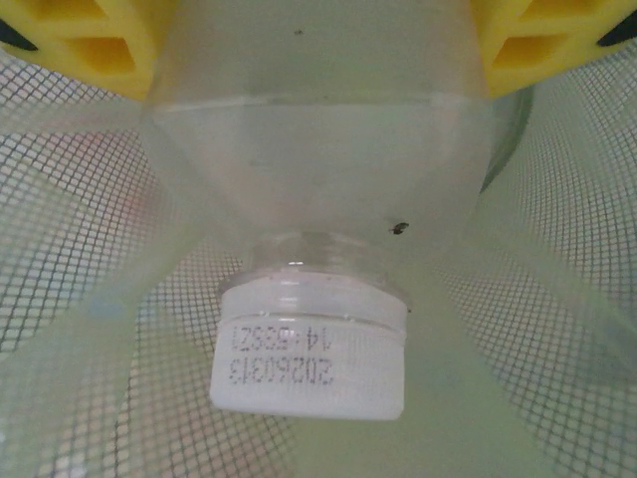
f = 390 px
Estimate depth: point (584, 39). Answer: 6.0 centimeters.
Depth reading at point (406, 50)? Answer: 5.7 centimeters.
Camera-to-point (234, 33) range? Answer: 6.0 centimeters.
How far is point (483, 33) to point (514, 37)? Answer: 0.7 centimeters.
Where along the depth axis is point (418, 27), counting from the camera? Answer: 5.8 centimeters.
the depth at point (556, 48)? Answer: 6.3 centimeters.
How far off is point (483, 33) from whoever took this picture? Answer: 6.0 centimeters.
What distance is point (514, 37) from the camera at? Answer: 6.2 centimeters.
